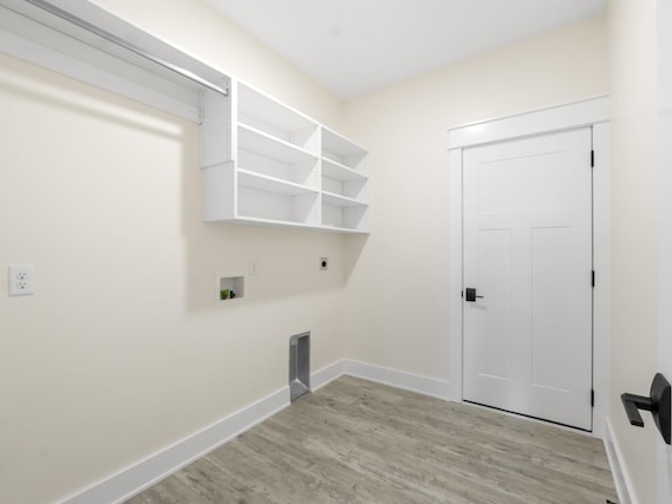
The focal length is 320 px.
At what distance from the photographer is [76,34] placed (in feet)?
4.87

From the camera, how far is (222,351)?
85.8 inches

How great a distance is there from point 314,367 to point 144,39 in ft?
8.60

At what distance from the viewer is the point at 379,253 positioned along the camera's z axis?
3132 millimetres

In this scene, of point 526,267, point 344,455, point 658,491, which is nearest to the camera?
point 658,491

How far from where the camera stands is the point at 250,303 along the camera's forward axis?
7.81 ft

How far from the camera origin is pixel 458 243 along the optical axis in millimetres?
2676

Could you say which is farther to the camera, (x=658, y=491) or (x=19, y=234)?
(x=19, y=234)

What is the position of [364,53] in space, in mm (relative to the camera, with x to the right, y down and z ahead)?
(227, -1587, 2588)

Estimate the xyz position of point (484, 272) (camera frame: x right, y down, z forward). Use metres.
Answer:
(1.20, 0.16, 2.60)

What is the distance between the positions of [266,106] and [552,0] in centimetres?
194

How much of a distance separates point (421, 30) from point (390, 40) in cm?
23

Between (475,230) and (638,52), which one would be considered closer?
(638,52)

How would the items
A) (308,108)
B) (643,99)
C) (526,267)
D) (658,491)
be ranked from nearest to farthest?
(658,491), (643,99), (526,267), (308,108)

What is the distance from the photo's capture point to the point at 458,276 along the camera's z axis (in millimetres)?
2684

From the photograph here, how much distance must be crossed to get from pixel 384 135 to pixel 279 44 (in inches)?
46.6

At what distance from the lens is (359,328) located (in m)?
3.27

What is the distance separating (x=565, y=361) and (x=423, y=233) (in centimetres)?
140

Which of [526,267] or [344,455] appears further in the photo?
[526,267]

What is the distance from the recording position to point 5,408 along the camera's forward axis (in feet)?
4.35

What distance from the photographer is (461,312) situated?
269 centimetres

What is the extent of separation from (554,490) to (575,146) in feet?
7.02

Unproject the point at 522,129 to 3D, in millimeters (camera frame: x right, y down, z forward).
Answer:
(1391, -915, 2408)
